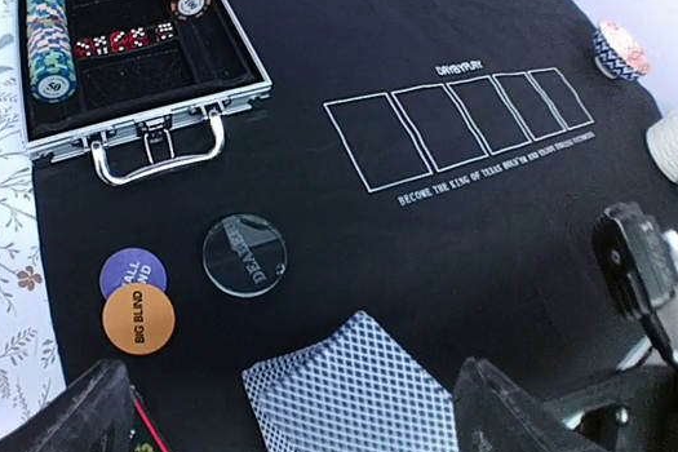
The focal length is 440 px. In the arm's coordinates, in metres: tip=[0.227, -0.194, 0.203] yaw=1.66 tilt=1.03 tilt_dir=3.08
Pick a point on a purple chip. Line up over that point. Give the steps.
Purple chip: pixel (131, 266)
Spot straight below the gripper: (224, 402)
Offset right in the picture ≈ -0.069 m
Offset up in the picture ≈ 0.088 m
Picture right, in the arm's axes = (cos(yaw), sin(yaw)) = (cos(1.66), sin(1.66)) = (-0.089, 0.996)
Picture up, in the arm's axes = (-sin(yaw), cos(yaw)) = (-0.996, -0.089)
Move = offset right × picture right + offset up × picture up = -0.069 × (-0.089, 0.996) + 0.088 × (-0.996, -0.089) = (-0.082, -0.077) m
Goal = tip + move = (0.227, -0.194) + (-0.082, -0.077) = (0.145, -0.271) m
Distance to move = √((-0.082)² + (-0.077)²) = 0.112 m
Lined up before moving (within 0.02 m)? 0.112 ≥ 0.02, so no
